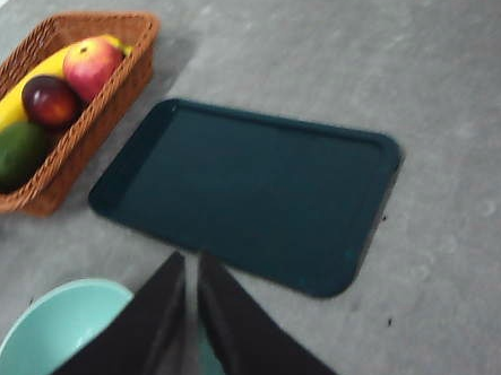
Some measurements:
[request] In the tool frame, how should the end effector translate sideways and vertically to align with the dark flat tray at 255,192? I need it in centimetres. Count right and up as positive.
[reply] 5.9, -13.4
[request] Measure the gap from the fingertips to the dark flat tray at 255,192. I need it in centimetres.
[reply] 34.2
